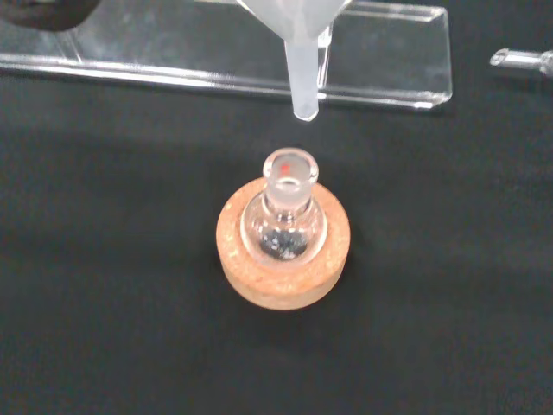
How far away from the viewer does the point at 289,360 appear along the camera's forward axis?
297mm

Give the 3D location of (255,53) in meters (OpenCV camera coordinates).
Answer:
(-0.018, -0.119, 0.405)

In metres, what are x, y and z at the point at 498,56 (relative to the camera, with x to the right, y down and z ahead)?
(0.166, -0.115, 0.403)

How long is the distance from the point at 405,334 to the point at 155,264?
0.507 feet

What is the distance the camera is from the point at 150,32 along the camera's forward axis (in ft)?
1.354

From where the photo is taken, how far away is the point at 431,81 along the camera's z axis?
0.394m

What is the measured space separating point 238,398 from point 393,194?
0.528ft

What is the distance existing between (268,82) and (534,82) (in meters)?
0.198

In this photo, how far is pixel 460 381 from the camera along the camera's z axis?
0.293 meters

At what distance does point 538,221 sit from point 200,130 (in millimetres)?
232

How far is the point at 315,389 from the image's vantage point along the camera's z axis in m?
0.290

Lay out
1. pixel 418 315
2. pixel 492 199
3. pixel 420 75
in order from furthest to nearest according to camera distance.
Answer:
pixel 420 75 → pixel 492 199 → pixel 418 315

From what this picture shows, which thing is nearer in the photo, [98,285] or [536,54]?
[98,285]

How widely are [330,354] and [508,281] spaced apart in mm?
118

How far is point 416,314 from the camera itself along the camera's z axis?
311mm

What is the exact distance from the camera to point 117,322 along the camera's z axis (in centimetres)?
30.6

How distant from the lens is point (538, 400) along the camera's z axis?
0.289m

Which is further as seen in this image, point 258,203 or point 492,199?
point 492,199

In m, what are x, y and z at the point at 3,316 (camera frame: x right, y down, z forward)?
(-0.158, 0.062, 0.307)

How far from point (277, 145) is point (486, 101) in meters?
0.157

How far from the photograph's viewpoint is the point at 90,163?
14.07 inches

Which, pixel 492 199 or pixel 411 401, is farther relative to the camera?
pixel 492 199

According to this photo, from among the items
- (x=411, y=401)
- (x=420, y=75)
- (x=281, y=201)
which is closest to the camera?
(x=281, y=201)
